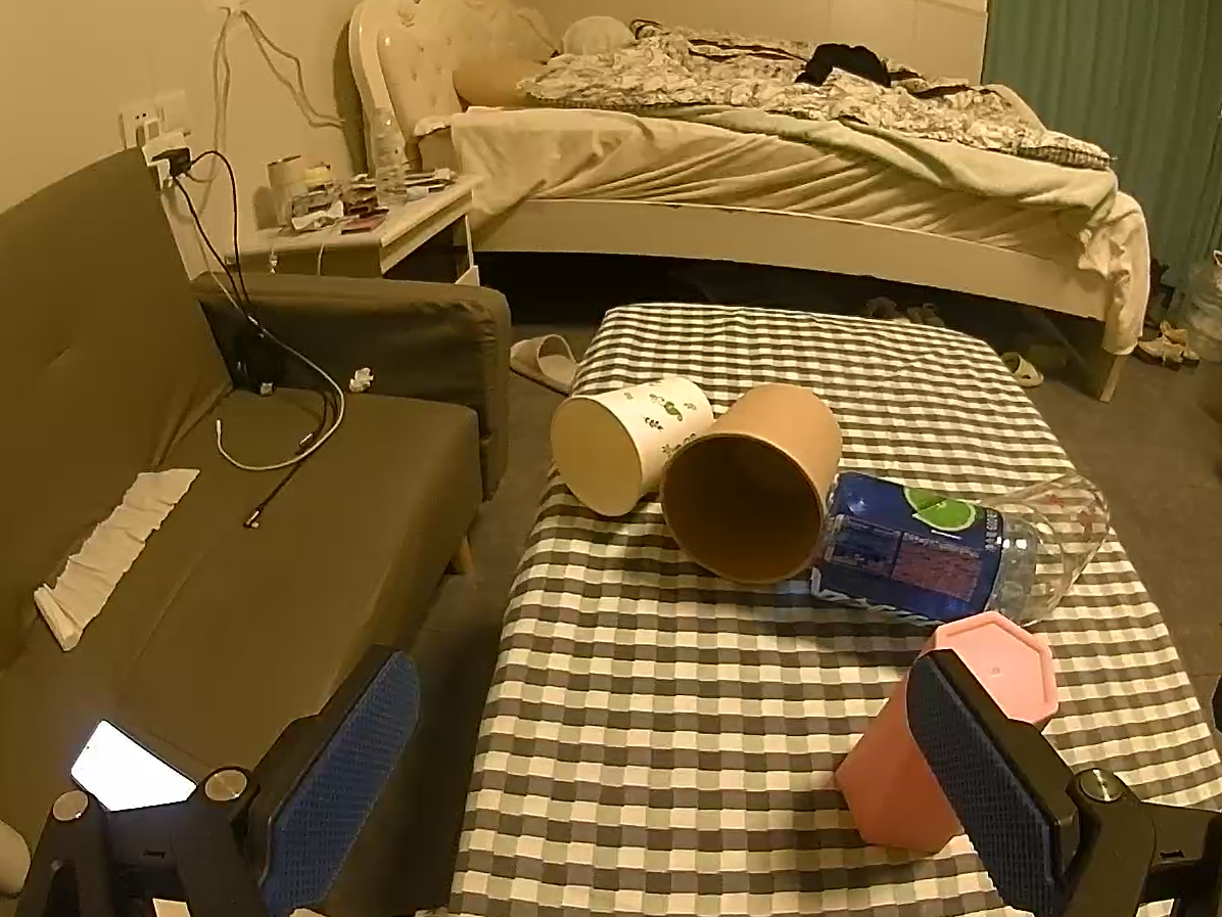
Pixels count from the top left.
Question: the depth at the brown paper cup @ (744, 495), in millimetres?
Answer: 357 millimetres

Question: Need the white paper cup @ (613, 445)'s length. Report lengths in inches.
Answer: 3.8 inches

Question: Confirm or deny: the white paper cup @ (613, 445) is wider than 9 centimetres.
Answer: nope

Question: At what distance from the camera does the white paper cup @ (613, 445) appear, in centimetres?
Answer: 33.8 centimetres

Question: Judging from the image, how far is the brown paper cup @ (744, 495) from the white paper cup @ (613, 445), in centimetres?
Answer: 8.0 centimetres

